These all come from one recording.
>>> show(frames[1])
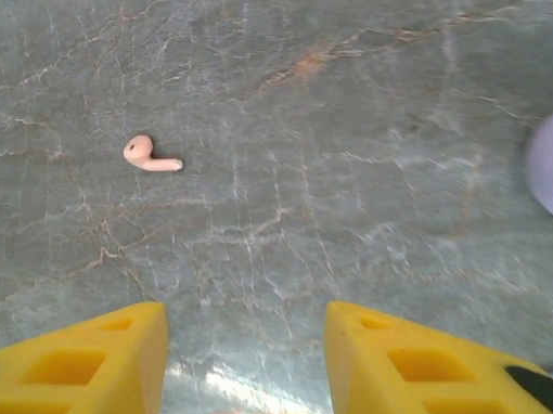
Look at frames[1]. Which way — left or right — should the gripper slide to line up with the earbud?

left

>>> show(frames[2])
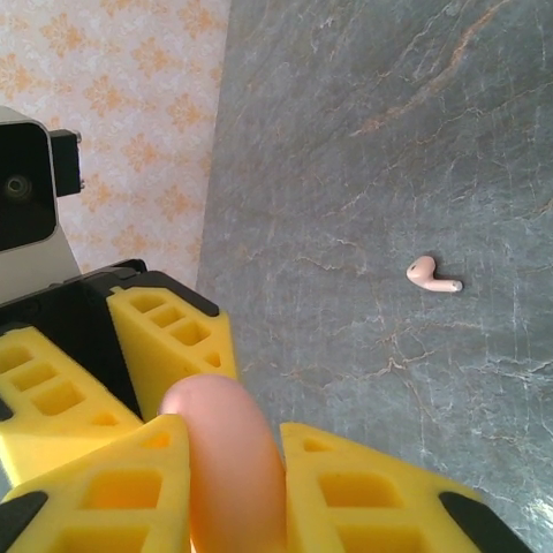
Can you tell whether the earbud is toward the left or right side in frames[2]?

right

